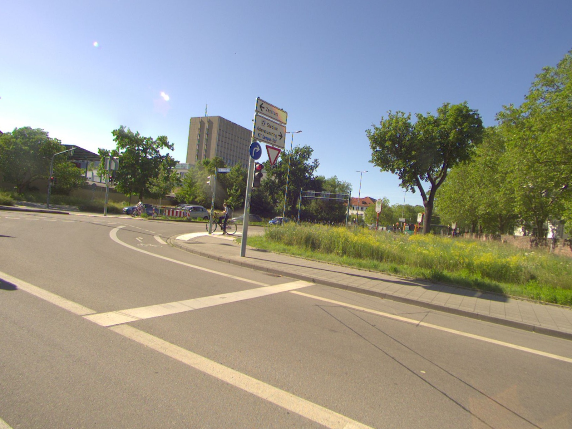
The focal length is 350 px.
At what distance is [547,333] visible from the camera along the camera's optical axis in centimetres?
697

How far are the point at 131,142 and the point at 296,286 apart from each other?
50.0 metres

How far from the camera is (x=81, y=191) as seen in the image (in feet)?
185

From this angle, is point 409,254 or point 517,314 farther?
point 409,254

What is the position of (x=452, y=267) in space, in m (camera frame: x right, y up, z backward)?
(5.73, -1.75, -12.16)

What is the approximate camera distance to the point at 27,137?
39.5 metres

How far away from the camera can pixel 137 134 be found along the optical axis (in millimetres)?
51640

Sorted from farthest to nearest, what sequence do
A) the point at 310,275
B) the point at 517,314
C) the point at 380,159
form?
the point at 380,159, the point at 310,275, the point at 517,314

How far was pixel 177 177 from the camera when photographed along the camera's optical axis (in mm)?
58961

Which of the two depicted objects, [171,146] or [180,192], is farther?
[180,192]

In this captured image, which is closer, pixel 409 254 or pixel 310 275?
pixel 310 275

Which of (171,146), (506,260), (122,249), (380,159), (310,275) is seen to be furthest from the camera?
(171,146)

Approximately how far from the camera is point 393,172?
2574 cm

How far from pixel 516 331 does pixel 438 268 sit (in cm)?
550

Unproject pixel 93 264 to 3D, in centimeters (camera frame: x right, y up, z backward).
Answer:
(-456, -113, -829)

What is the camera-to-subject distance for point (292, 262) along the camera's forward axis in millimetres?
12142

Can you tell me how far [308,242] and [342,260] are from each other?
264 cm

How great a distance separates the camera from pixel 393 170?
1094 inches

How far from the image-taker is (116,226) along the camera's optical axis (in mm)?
17761

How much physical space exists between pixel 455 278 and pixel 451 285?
667mm

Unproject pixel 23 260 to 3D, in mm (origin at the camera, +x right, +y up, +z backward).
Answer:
(-5677, -955, -7540)

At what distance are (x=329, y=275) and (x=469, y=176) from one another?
41853 millimetres

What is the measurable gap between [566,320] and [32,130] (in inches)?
1943
